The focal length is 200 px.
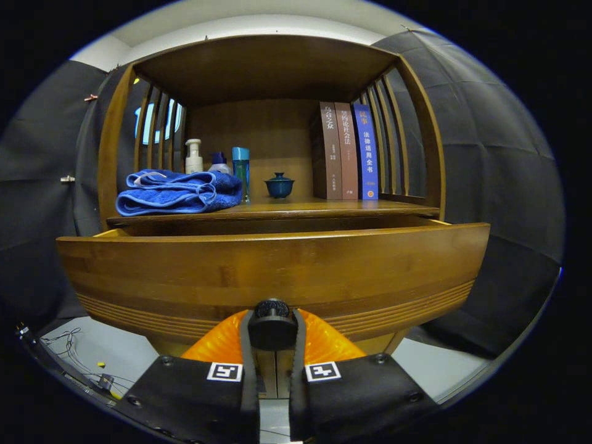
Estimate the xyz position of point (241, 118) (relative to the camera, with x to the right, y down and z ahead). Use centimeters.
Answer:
(-15.5, -36.1, 52.0)

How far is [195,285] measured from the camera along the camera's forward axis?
156 millimetres

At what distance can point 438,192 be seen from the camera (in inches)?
10.20

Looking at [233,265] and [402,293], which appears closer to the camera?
[233,265]

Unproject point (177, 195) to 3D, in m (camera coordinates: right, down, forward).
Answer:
(-0.154, -0.042, 0.232)

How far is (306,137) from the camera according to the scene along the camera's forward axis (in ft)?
1.816

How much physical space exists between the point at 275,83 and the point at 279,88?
3.4cm

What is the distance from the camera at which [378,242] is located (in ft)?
0.557

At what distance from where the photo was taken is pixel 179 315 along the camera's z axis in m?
0.158

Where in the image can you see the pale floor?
(123, 355)

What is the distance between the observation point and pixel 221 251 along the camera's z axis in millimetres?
156

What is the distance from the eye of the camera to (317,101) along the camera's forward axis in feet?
1.765

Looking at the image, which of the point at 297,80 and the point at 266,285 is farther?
the point at 297,80

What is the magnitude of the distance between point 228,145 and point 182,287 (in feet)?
1.661

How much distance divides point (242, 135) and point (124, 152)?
0.741 metres

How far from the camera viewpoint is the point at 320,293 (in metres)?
0.170

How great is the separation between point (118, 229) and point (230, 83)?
47.5 cm

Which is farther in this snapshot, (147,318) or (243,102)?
(243,102)

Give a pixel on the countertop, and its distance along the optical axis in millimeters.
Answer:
(308,209), 259 millimeters
